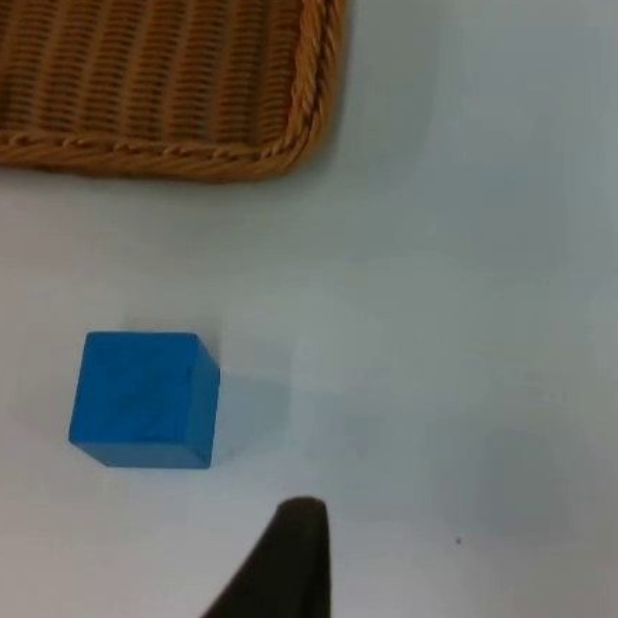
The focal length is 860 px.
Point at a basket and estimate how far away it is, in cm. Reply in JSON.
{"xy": [183, 68], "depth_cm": 47.7}
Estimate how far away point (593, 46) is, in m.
0.481
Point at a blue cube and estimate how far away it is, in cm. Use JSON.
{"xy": [148, 385], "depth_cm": 36.7}
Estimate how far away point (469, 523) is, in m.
0.385
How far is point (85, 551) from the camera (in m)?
0.393
